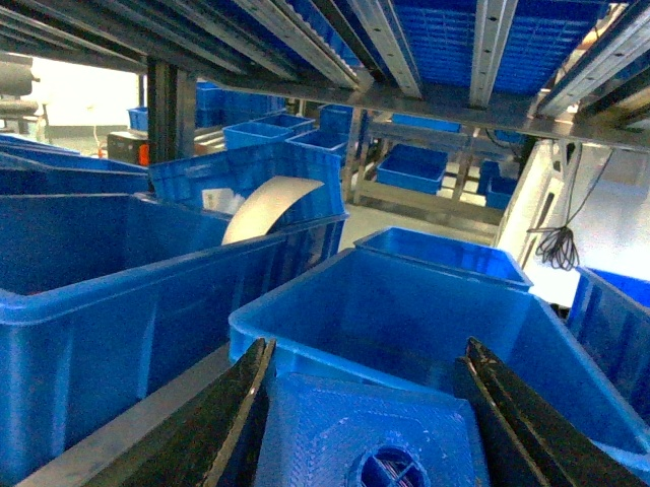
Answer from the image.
which of pixel (239, 168) and pixel (114, 333) does the camera see from farther away
pixel (239, 168)
I'd like to know which is nearer the camera: pixel (478, 349) or pixel (597, 293).
pixel (478, 349)
Next: pixel (274, 266) or pixel (313, 473), which is closer to the camera?
pixel (313, 473)
Judging from the image, how far is pixel (239, 168) from pixel (274, 266)? A rough figure will do.
22 centimeters
What's the depth of pixel (504, 454) in this frame? A rough figure will do.
7 centimeters
Not the pixel distance, the real one: how far is pixel (504, 454) from pixel (114, 333)? A rough figure will do.
39 centimeters
